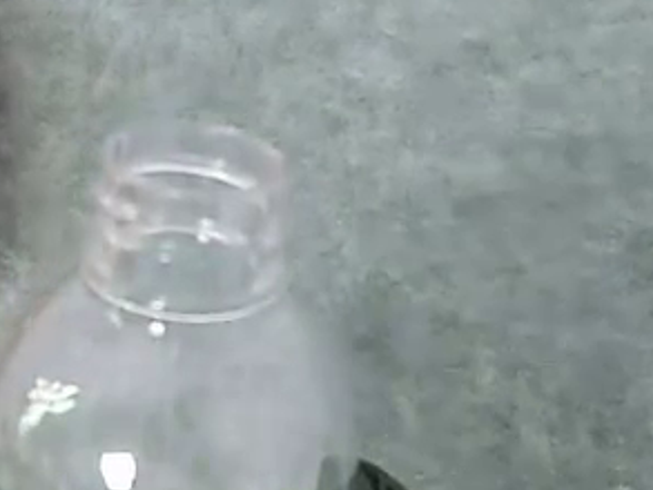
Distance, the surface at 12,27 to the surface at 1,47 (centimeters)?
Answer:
0.7 cm
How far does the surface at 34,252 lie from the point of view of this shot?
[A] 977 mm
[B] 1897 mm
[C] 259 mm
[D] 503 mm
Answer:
C
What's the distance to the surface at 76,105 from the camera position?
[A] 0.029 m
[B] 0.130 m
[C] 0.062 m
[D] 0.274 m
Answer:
D
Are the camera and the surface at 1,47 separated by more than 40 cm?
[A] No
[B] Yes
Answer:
A
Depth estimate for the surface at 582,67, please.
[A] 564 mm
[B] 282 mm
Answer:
B
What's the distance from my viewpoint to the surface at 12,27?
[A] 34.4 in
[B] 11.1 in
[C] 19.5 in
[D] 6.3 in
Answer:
B
